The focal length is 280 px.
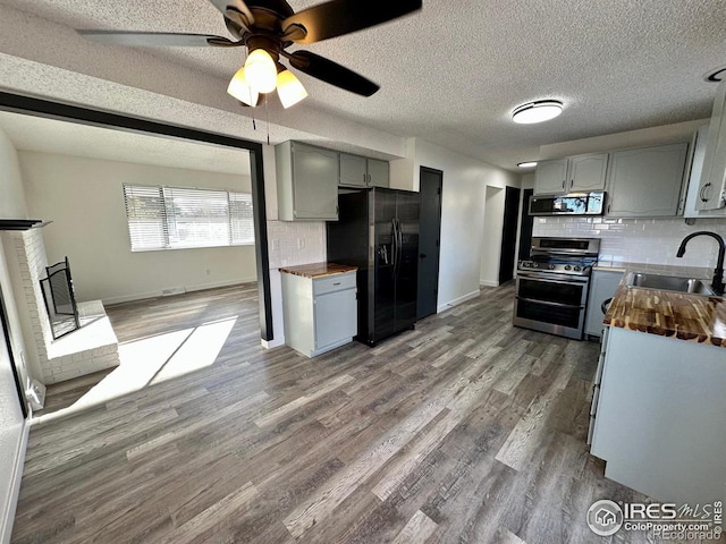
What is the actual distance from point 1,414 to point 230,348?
182cm

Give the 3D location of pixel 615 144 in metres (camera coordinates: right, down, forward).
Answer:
(3.07, -1.55, 3.45)

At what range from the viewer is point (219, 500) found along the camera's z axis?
150 centimetres

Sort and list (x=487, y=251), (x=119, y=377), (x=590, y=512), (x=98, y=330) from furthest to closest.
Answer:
(x=487, y=251), (x=98, y=330), (x=119, y=377), (x=590, y=512)

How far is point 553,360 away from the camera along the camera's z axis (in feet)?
9.70

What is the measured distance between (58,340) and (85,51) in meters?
2.78

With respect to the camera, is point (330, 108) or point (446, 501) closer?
point (446, 501)

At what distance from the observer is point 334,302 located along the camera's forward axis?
3.09 meters

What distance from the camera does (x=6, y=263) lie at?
7.42 ft

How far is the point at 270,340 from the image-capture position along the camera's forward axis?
10.7 feet

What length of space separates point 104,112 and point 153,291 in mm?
4200

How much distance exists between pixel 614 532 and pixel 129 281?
6.65 m

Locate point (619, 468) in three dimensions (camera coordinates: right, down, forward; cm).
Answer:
(142, 109, 157)

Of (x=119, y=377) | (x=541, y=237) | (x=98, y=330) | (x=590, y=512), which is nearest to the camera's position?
(x=590, y=512)

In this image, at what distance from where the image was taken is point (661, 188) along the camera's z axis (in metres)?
3.02

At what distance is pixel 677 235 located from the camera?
125 inches

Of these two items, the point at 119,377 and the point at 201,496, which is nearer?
the point at 201,496

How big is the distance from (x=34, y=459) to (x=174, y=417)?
0.72 m

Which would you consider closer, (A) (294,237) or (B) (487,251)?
(A) (294,237)

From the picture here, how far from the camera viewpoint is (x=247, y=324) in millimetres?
4062

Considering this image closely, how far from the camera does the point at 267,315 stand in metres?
3.21

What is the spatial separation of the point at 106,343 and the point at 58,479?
1478 mm

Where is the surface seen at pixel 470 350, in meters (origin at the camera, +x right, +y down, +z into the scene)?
(1.21, 0.89, 3.20)
